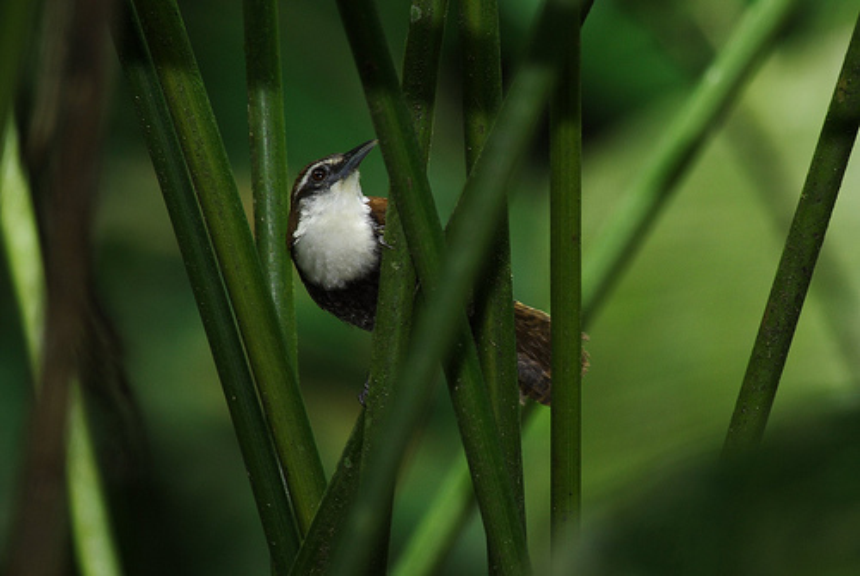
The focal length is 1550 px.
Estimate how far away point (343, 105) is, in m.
0.766
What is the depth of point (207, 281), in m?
0.391
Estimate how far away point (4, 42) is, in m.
0.305
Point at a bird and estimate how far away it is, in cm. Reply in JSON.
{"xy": [356, 260], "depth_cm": 60.6}
